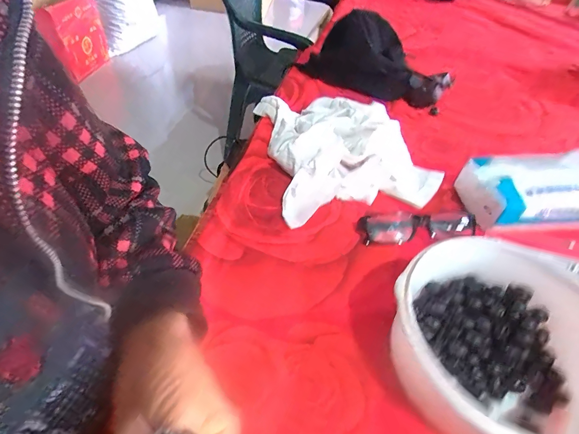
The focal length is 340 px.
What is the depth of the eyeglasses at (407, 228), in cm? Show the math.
Edges: (356, 228), (476, 226)
True span ~ 14.2 cm
Apparent span = sqrt((476 - 356)**2 + (228 - 226)**2) = 120 px
Distance from the camera = focal length * true span / apparent span = 340 * 14.2 / 120 = 40.2 cm
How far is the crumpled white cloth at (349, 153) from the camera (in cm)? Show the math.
Edges: (254, 110), (441, 182)
True span ~ 28.6 cm
Apparent span = sqrt((441 - 254)**2 + (182 - 110)**2) = 200 px
Distance from the camera = focal length * true span / apparent span = 340 * 28.6 / 200 = 48.6 cm
